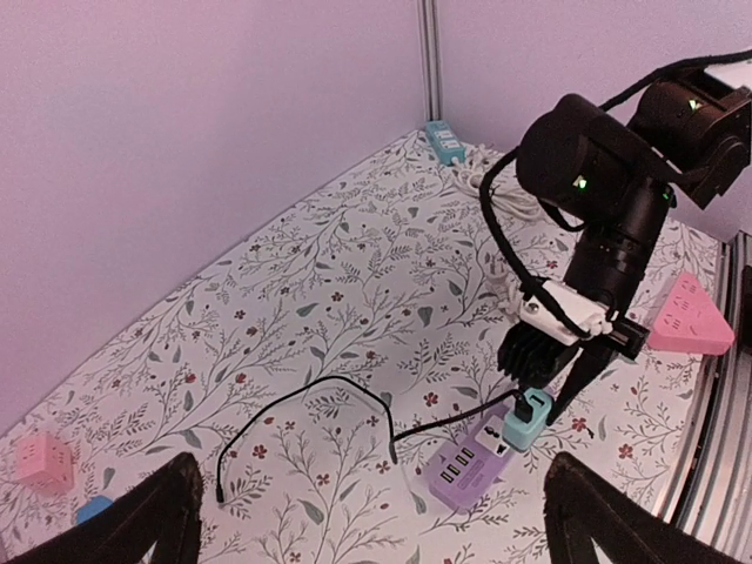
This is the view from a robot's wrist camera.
Operator: where's the plug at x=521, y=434 relative to the fingertips? xyz in inches, axes x right, y down, z forward
Robot: 4.4, 2.6, 7.0
Operator: the fingertips are the origin. camera axes are x right, y down, z forward. where is the purple power strip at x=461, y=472, in inches?
Robot: 3.2, 5.1, 9.5
